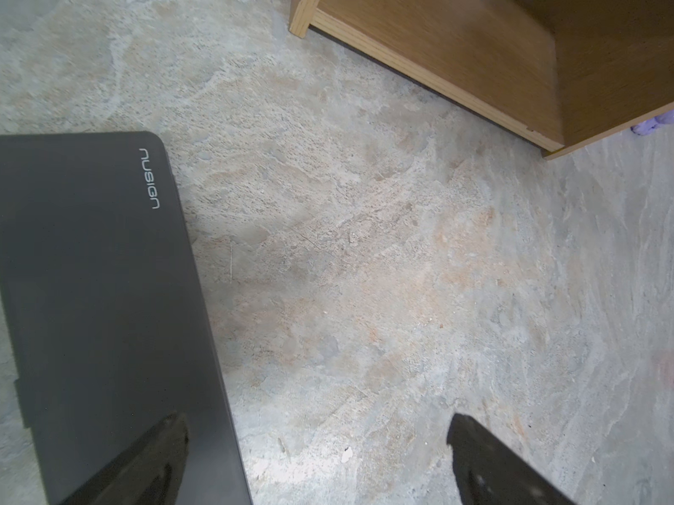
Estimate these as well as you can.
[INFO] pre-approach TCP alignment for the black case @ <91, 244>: 0.096m left / 0.041m up.
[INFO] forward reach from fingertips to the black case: 0.047m.
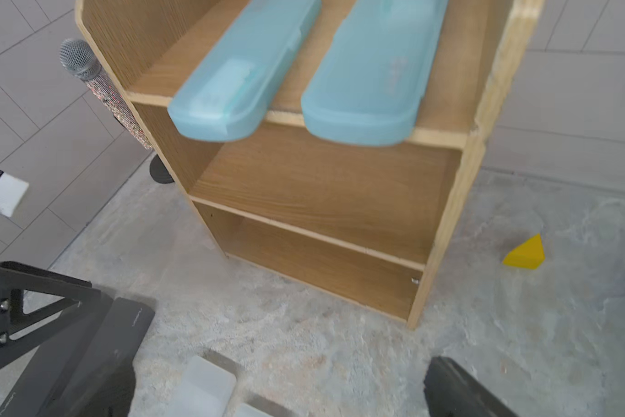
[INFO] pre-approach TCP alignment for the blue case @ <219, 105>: 0.046m left / 0.038m up.
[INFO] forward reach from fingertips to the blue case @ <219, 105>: 0.162m.
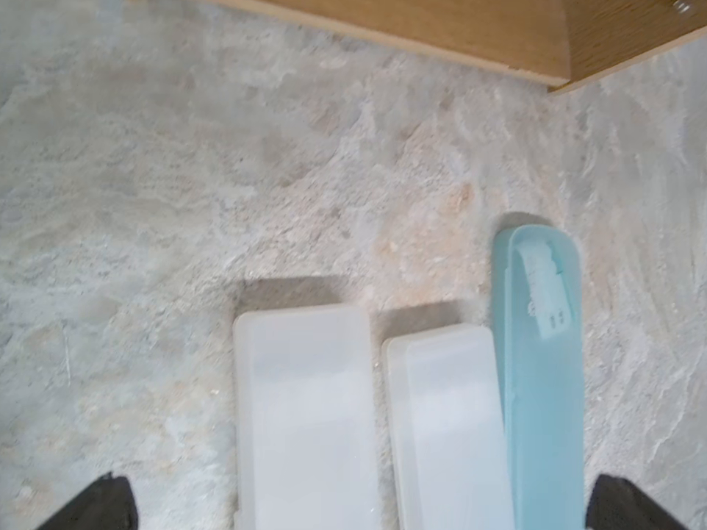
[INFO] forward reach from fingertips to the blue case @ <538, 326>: 0.203m.
